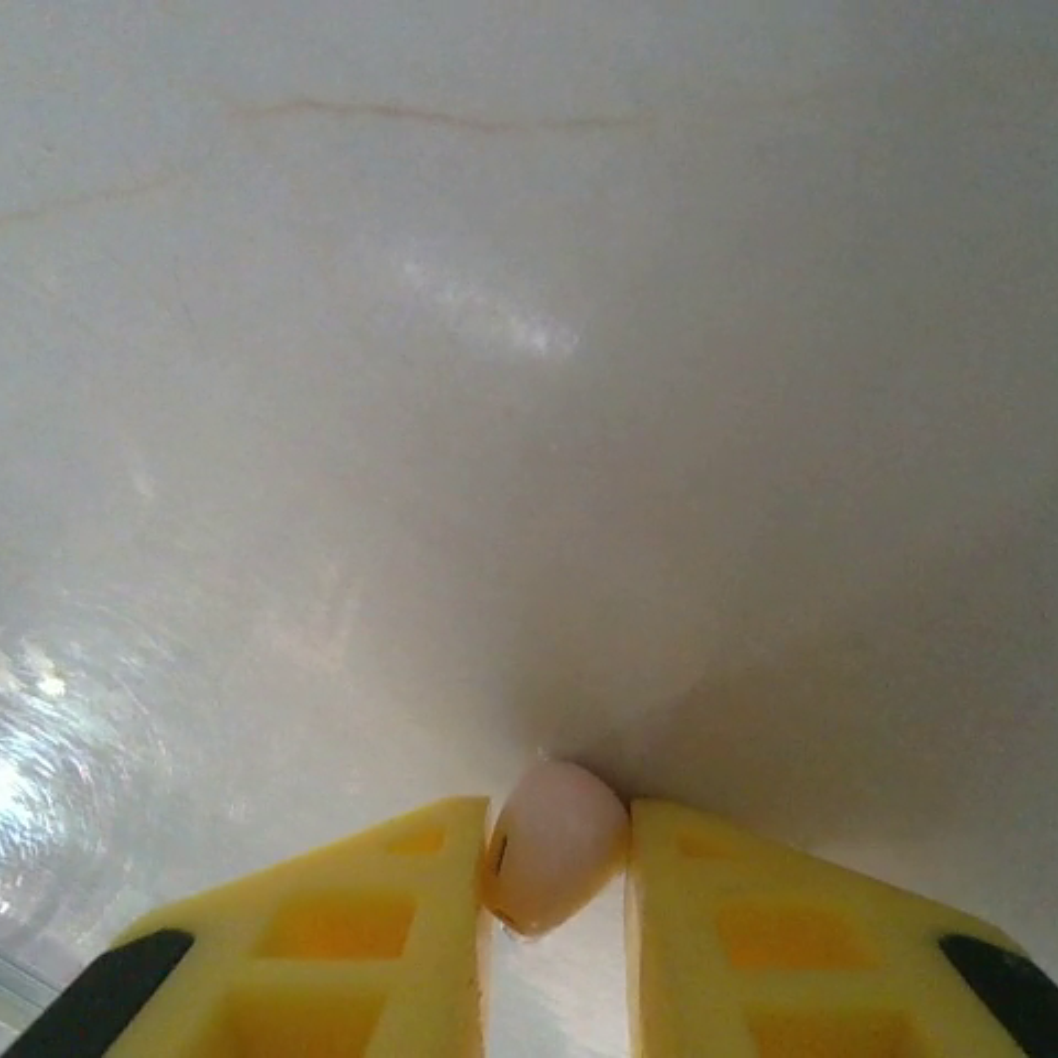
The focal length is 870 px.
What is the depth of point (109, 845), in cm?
15.6
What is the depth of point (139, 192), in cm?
6.8
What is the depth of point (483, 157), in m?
0.06
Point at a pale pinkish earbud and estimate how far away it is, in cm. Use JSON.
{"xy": [558, 847], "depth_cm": 8.3}
